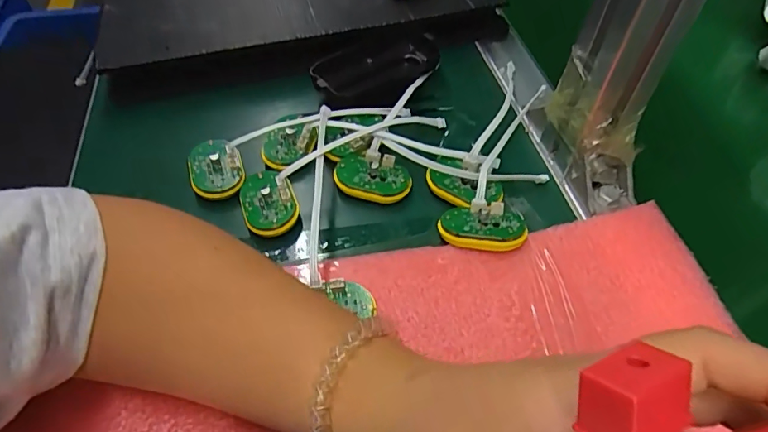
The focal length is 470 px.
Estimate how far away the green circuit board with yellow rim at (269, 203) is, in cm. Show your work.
Endpoints: (268, 170), (268, 238)
Real size: about 4.6 cm
Size in pixels = 238 - 170 = 68 px
Depth = focal length * real size / size in pixels = 470 * 4.6 / 68 = 31.8 cm
